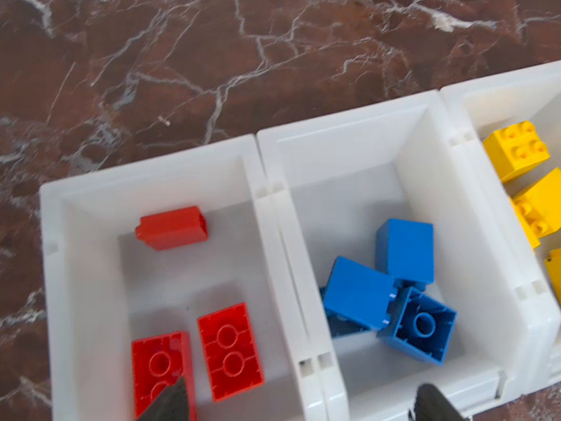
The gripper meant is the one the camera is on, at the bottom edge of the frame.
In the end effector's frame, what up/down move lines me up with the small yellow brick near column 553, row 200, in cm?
Go 2.9 cm down.
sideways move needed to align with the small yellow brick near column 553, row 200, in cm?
My estimate is 18.6 cm to the right.
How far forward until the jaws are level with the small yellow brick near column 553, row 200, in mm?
169 mm from the fingertips.
